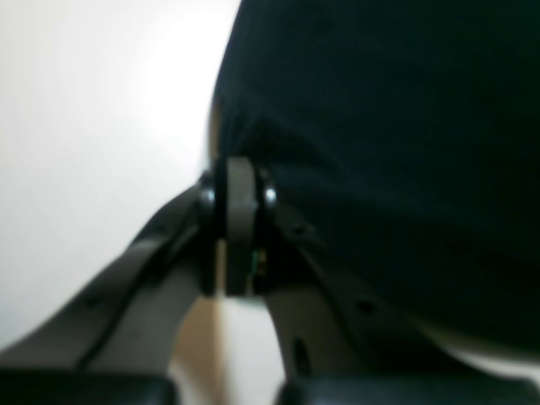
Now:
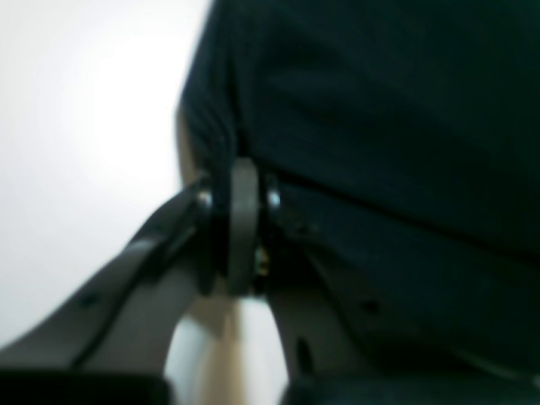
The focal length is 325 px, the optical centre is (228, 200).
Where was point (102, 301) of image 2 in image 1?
on the gripper
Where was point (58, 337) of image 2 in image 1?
on the gripper
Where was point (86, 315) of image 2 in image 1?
on the gripper
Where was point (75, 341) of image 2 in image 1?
on the gripper
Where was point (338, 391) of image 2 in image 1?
on the gripper
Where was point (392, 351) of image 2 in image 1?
on the gripper
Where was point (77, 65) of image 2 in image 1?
out of view
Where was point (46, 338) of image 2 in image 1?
on the gripper
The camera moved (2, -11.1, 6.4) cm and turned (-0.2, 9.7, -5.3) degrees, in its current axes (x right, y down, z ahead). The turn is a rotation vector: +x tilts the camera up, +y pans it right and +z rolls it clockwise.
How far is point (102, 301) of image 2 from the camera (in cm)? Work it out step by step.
Same point in image 1: it moves with the camera, so can't triangulate
Estimated depth ≈ 6.1 cm
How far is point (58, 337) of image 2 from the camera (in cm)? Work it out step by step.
Same point in image 1: it moves with the camera, so can't triangulate
Estimated depth ≈ 5.3 cm
